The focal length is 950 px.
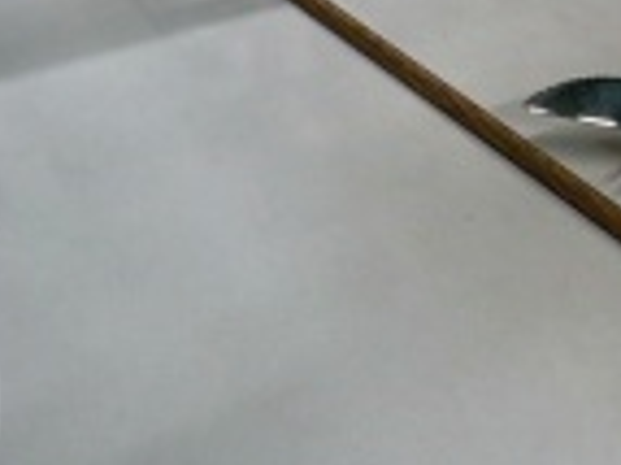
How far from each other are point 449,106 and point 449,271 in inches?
1.89

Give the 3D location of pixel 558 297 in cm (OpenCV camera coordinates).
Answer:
(5.2, 1.4, 20.4)

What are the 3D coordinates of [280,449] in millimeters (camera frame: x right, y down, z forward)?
(-5, 37, 161)

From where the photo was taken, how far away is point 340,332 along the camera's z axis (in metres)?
0.18

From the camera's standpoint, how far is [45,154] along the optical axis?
0.18 meters

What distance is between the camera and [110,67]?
7.89 inches

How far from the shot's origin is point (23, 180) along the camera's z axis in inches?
6.91

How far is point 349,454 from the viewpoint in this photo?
0.17m

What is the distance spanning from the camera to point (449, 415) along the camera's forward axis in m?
0.18

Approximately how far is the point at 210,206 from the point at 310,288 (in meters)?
0.03

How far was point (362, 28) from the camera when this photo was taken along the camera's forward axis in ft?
0.76

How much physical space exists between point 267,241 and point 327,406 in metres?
0.04

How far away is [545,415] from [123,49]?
0.380 ft

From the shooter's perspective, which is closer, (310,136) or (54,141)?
(54,141)

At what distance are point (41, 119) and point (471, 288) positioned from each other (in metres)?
0.09

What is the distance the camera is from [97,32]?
0.21 metres

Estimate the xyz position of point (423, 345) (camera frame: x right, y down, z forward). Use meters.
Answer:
(0.022, 0.022, 0.184)

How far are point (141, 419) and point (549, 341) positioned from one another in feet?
0.28

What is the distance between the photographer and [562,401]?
0.19 metres

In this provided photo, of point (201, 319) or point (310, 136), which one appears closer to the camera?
point (201, 319)
